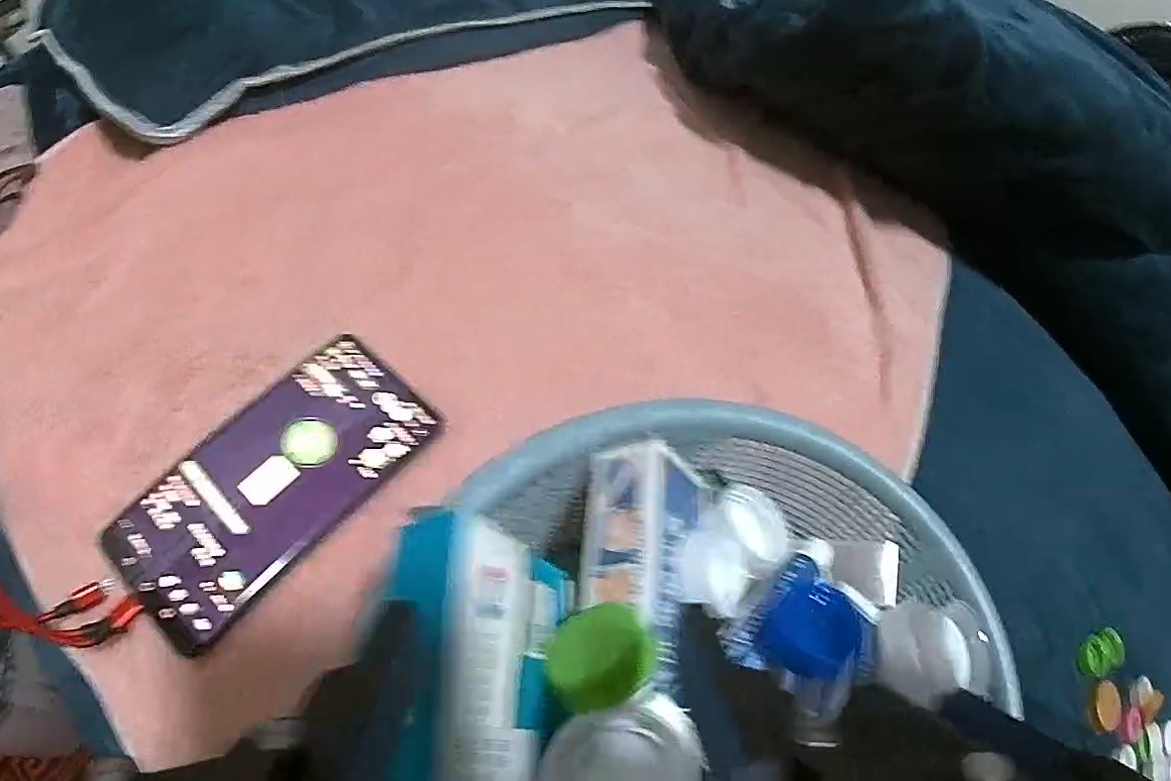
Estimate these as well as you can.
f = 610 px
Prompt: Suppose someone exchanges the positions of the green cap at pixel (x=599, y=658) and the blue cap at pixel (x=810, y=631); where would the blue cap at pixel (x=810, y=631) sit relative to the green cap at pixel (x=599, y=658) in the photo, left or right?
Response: left

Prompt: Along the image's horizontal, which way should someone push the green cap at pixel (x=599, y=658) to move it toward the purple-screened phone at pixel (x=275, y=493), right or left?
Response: left

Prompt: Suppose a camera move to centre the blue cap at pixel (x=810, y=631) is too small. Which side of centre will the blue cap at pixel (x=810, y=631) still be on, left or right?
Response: right

